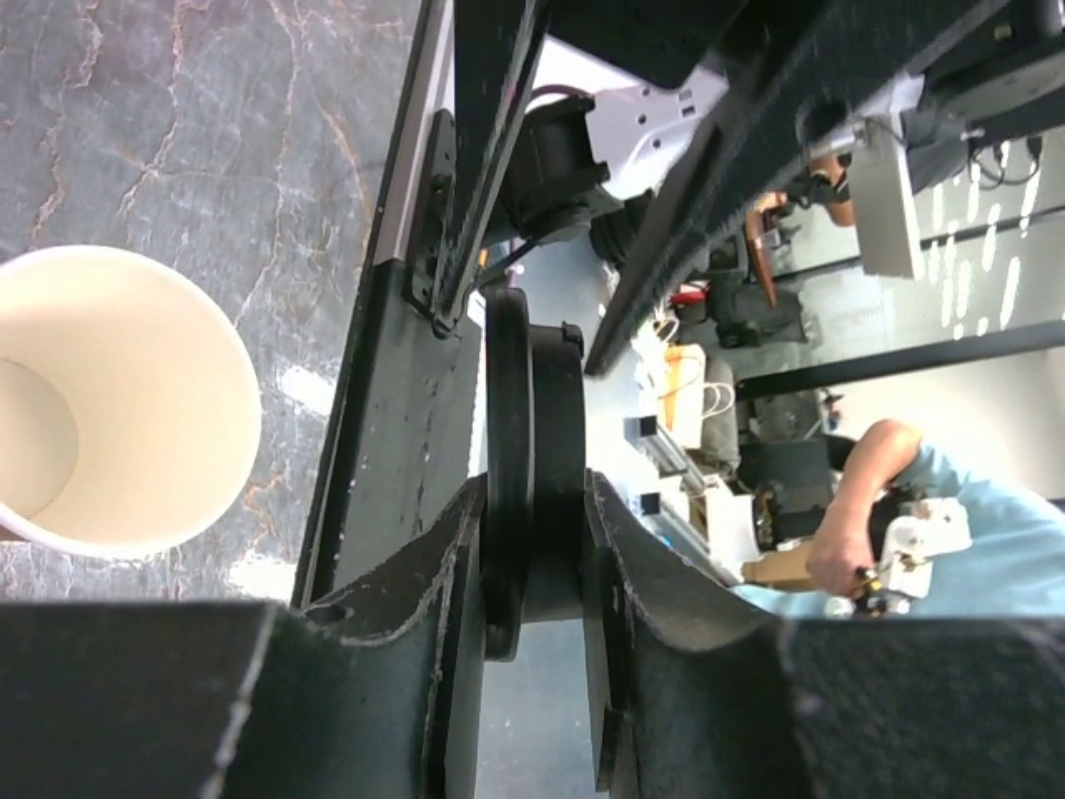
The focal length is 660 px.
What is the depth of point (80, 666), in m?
0.032
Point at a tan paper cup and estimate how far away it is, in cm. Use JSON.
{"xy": [130, 411], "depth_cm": 23.8}
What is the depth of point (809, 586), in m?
1.104
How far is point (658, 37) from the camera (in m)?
0.154
